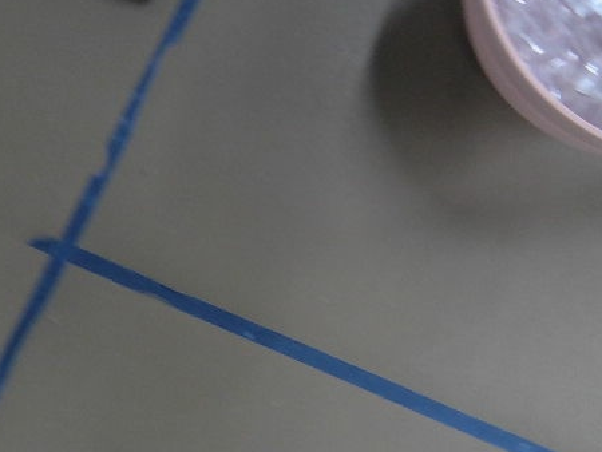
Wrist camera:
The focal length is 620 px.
1. Estimate the distance from the camera to the surface at [129, 141]. In inches, please.
13.5 in
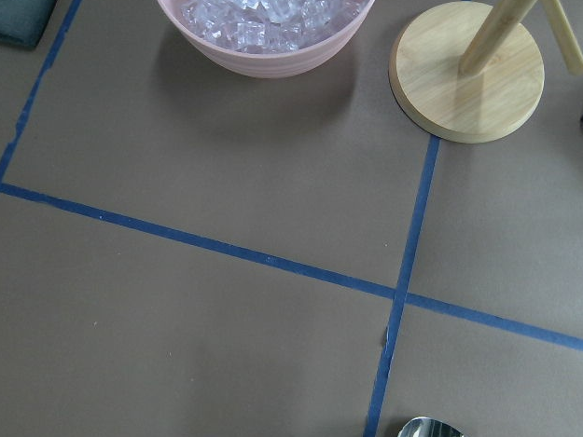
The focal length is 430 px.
2. Estimate the distance from the camera to the surface at [97, 125]. In inches, please.
16.8 in
